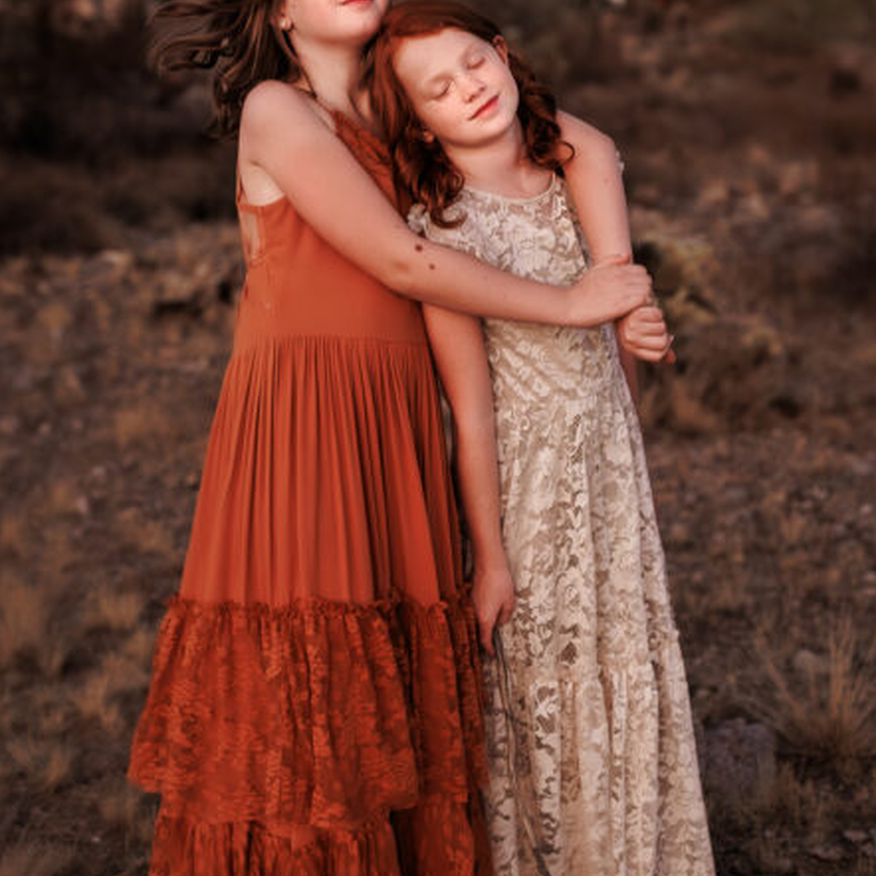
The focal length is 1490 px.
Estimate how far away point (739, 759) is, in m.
3.600
